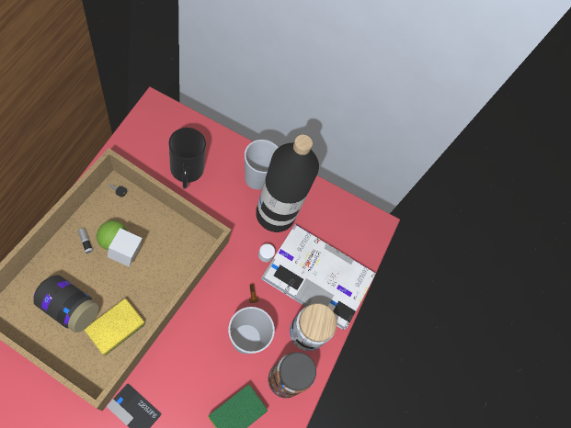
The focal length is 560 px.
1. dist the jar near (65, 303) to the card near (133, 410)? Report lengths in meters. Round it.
about 0.23 m
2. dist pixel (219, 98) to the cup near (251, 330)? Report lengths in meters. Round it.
about 0.66 m
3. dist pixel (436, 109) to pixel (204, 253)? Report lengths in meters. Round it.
about 0.56 m
